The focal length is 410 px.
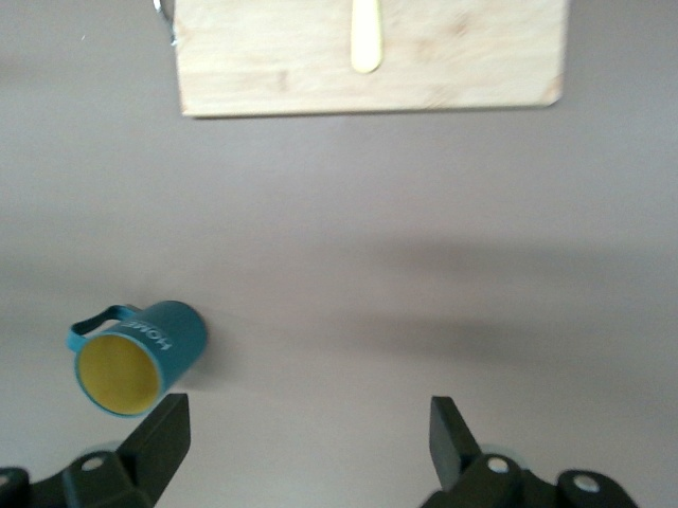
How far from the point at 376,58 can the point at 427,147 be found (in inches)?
3.50

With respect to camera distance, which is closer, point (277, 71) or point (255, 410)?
point (277, 71)

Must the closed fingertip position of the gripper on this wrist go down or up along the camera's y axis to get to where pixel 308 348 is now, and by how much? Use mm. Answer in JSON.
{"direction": "down", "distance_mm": 38}

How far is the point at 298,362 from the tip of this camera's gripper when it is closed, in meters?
0.281

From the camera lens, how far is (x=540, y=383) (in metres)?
0.410

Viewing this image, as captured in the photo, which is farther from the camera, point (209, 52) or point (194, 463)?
point (194, 463)

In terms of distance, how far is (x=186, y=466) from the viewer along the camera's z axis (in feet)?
1.588

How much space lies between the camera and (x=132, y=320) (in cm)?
38.2

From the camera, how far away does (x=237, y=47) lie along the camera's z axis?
364 millimetres

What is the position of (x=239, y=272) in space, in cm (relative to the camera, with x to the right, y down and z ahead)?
(-10.5, 1.7, 42.2)

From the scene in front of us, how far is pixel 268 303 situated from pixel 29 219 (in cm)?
27.7

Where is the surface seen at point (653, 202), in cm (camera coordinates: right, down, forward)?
(27.7, -4.7, 36.1)

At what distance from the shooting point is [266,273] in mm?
419

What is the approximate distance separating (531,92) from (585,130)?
61 millimetres

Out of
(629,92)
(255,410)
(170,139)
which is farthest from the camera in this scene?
(255,410)

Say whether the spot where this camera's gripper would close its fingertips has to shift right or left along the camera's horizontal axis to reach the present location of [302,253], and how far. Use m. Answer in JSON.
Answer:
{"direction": "left", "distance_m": 0.028}

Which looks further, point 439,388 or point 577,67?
point 439,388

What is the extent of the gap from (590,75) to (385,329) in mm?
293

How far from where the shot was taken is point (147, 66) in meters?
0.388

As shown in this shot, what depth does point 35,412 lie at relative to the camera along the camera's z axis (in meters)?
0.494

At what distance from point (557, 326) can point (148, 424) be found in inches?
15.03

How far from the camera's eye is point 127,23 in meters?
0.382

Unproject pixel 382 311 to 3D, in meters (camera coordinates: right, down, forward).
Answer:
(0.041, 0.056, 0.413)

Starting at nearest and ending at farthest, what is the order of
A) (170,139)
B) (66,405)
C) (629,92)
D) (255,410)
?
1. (629,92)
2. (170,139)
3. (255,410)
4. (66,405)

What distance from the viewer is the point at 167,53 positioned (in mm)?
383

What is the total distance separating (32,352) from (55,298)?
0.261 feet

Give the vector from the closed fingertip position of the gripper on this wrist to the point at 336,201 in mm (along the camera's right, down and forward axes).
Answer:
(6, -112, 231)
